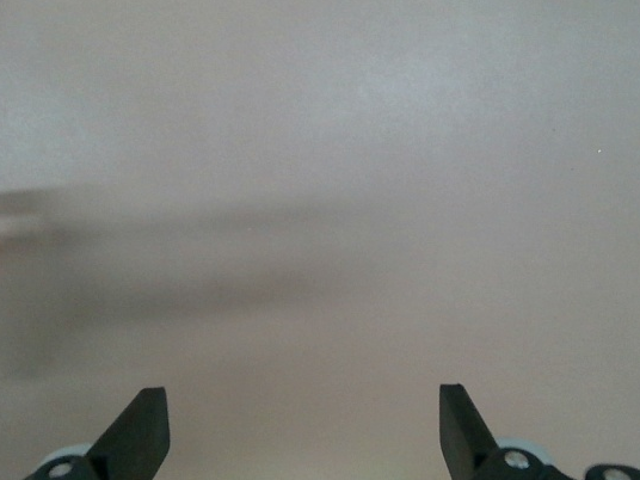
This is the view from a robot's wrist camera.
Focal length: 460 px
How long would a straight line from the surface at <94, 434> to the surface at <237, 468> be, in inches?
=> That's roughly 8.5 inches.
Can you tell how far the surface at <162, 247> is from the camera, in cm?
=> 63.2 centimeters or so.
